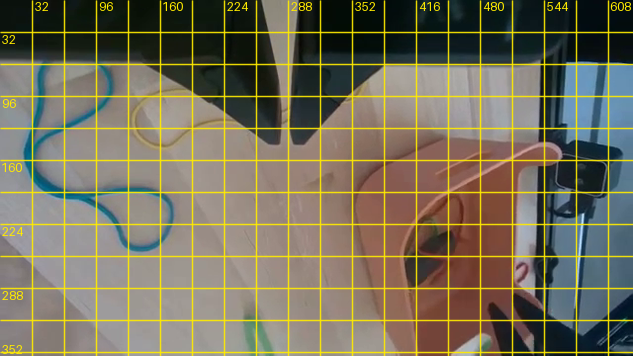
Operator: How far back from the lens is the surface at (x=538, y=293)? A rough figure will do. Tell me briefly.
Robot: About 45 cm from the camera.
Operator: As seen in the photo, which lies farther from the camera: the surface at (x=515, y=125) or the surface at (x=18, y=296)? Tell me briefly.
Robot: The surface at (x=515, y=125), it's more distant.
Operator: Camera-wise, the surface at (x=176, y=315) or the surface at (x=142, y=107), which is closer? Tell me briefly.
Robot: The closer one is the surface at (x=142, y=107).
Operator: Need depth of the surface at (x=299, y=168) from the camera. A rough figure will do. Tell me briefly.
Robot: Its depth is about 23 cm.
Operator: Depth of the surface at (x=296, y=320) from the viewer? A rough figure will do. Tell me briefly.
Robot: About 28 cm from the camera.
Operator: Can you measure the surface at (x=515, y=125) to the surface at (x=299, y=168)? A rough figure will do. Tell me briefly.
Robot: Roughly 23 cm.
